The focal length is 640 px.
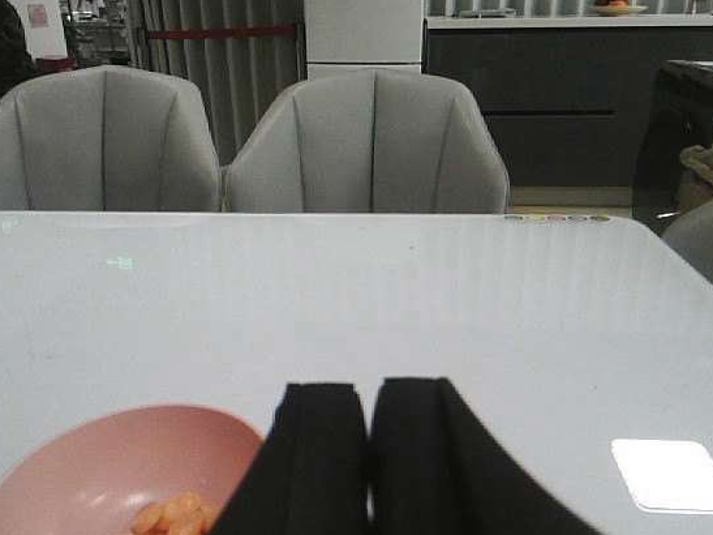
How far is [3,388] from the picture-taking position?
0.494 metres

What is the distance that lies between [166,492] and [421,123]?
87.8 centimetres

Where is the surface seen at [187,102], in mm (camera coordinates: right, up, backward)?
(-306, 298, -1154)

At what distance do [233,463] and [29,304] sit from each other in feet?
1.234

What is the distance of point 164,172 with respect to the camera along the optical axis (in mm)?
1148

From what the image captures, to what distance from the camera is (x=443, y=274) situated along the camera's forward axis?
69.2 centimetres

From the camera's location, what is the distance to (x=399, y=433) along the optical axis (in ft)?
0.339

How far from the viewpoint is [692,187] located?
1.585m

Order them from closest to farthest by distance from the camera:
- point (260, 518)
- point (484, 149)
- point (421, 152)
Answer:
point (260, 518) → point (484, 149) → point (421, 152)

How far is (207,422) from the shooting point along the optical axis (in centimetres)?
36.7

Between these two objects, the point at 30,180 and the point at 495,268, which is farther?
the point at 30,180

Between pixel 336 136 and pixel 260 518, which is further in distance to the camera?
pixel 336 136

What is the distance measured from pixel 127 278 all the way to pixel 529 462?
46.4 cm

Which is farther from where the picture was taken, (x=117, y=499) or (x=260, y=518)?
(x=117, y=499)

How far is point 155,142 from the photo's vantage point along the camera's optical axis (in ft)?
3.800

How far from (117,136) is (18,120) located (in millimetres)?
170

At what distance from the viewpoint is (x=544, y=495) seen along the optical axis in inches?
3.23

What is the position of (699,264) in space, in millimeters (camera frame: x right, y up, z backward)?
(392, 4, -743)

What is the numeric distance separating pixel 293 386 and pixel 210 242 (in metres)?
0.694

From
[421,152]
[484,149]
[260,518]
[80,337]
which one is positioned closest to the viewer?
[260,518]

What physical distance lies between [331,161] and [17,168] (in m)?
0.565

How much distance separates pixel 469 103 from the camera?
1105 mm

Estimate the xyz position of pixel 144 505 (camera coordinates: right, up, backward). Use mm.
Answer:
(-117, -131, -359)
